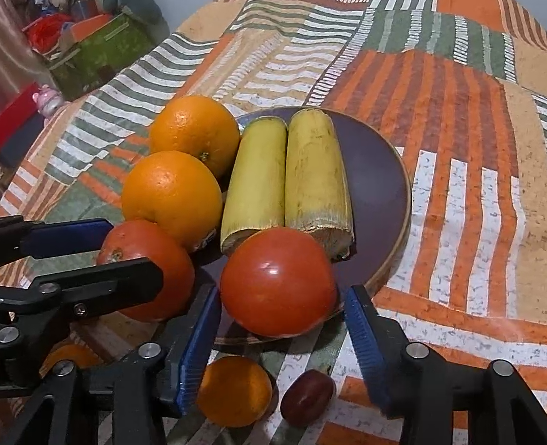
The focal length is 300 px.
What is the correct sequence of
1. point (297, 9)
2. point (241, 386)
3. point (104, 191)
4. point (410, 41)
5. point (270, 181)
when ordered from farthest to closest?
point (297, 9)
point (410, 41)
point (104, 191)
point (270, 181)
point (241, 386)

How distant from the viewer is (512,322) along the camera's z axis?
0.116m

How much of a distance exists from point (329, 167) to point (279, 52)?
253mm

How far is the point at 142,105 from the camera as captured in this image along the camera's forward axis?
348mm

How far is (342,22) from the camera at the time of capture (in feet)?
1.167

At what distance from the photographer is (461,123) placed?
0.196m

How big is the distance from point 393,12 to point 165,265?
1.447ft

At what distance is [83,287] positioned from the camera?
9.0 cm

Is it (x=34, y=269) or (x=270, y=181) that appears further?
(x=34, y=269)

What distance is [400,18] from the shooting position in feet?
1.059

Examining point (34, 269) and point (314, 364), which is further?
point (34, 269)

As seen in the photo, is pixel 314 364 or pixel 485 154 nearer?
pixel 314 364

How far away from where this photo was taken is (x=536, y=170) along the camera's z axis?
158 millimetres

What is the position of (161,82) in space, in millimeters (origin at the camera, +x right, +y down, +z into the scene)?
(-157, -194, 368)

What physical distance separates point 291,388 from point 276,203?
93 mm

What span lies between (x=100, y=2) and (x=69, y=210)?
1489 mm

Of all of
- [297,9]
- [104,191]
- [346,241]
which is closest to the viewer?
[346,241]

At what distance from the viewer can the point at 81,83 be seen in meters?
1.202

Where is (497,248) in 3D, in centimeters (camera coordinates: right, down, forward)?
(13.1, 1.6, 14.0)

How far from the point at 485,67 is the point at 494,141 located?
0.524ft

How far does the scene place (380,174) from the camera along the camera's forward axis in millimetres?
175

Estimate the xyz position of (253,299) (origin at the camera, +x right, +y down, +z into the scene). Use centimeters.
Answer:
(-0.7, 2.7, 10.3)

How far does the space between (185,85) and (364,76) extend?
22.3cm
